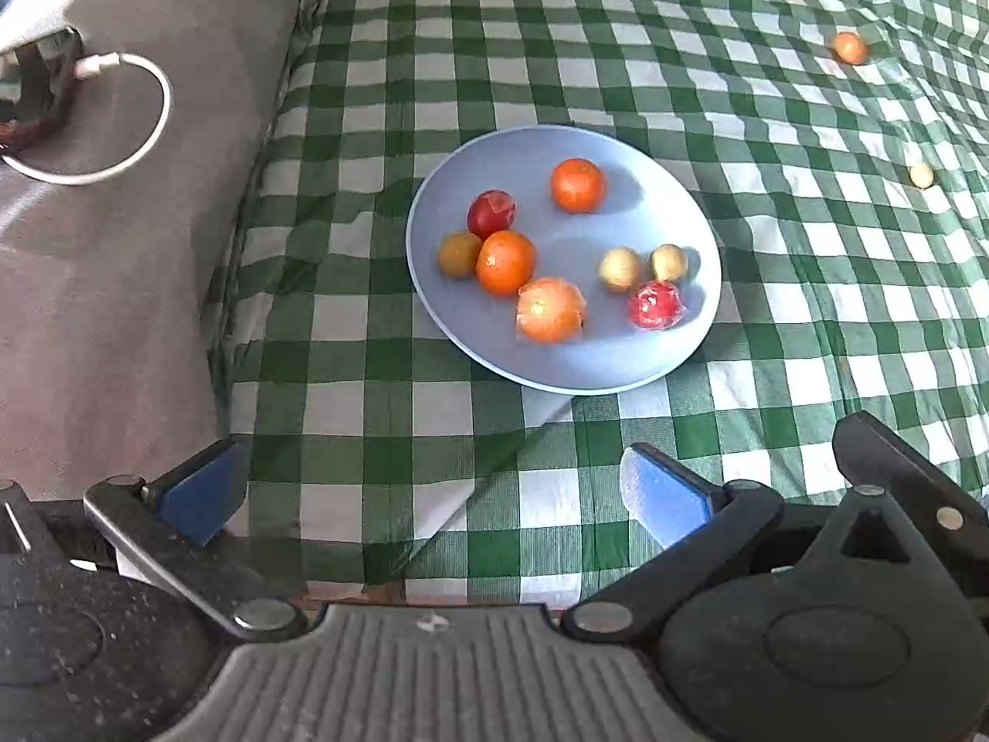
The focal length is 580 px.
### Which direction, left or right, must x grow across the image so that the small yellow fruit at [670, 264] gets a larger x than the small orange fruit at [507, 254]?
right

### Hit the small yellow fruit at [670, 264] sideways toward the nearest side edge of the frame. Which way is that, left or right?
right

